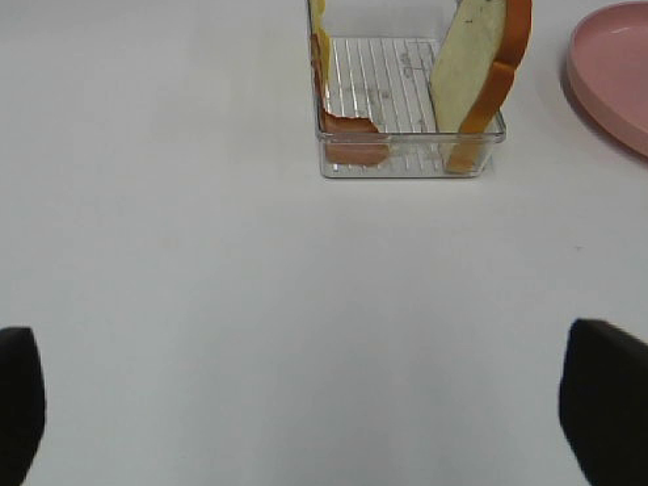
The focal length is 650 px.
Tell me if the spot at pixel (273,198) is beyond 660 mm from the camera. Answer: No
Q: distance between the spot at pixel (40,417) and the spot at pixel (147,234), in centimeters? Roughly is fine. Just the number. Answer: 32
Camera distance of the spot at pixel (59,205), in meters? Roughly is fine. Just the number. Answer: 0.44
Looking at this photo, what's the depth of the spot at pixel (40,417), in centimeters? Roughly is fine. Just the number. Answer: 12
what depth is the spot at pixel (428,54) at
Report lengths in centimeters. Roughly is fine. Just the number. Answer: 58
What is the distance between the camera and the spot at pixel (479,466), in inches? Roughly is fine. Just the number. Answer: 14
